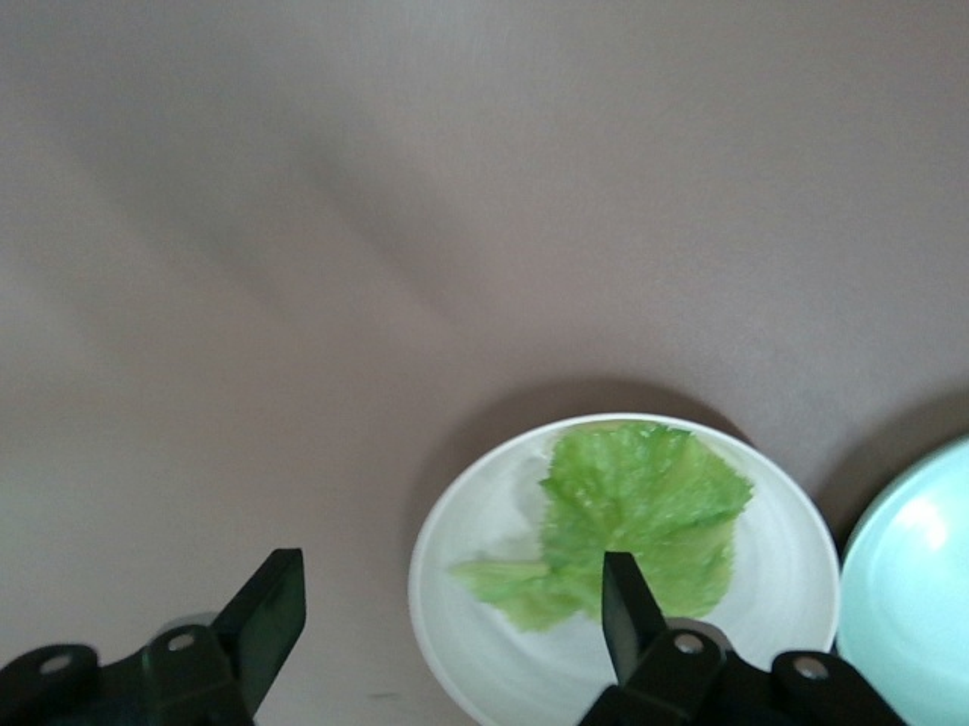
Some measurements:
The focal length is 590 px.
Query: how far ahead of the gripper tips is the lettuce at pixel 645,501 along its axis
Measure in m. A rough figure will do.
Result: Estimated 0.14 metres.
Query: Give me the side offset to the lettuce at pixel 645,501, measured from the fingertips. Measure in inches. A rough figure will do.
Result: Looks like 4 inches to the right.
